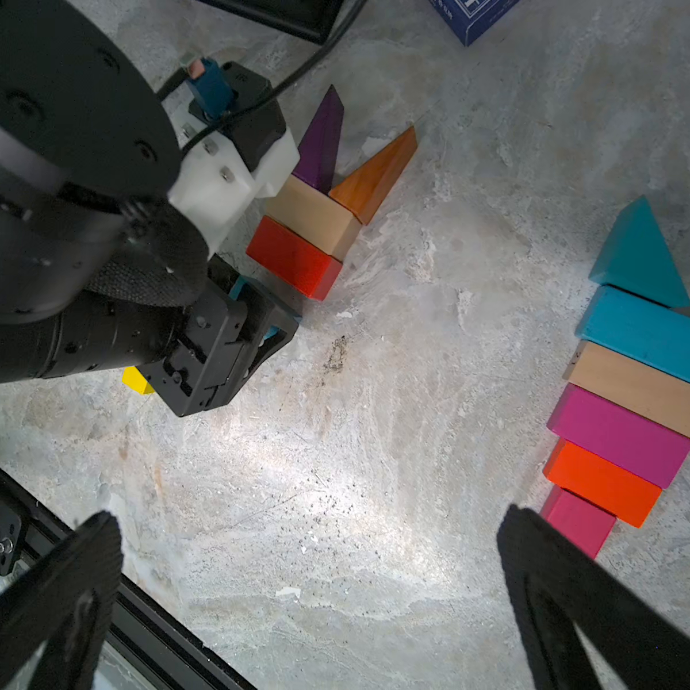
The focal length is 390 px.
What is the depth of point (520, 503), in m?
0.242
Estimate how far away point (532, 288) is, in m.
0.242
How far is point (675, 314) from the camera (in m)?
0.205
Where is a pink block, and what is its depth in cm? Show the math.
Pixel: (637, 444)
Edge pixels: (606, 459), (631, 412)
Apparent span = √((631 - 606)² + (459 - 412)²) = 53 px
True span ≈ 2.8 cm
Distance from the camera = focal length × true span / apparent span = 390 × 2.8 / 53 = 20.6 cm
